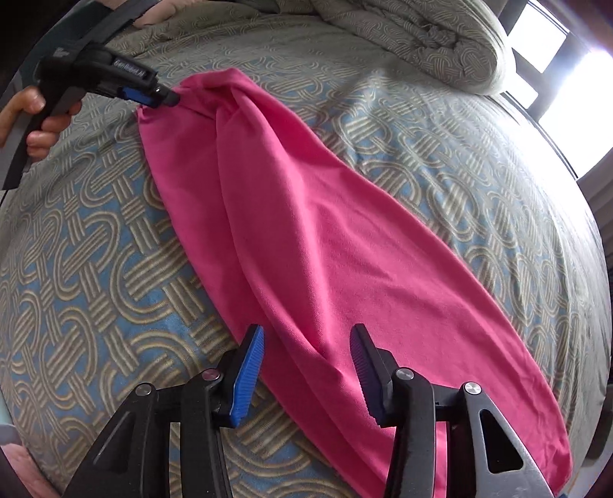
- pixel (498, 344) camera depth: 13.7 centimeters
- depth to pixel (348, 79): 27.2 centimeters
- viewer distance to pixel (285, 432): 11.2 centimeters
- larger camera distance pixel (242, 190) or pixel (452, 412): Pixel (242, 190)
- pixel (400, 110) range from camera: 25.9 centimeters
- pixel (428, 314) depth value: 14.4 centimeters
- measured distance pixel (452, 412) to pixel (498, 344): 12.8 centimeters
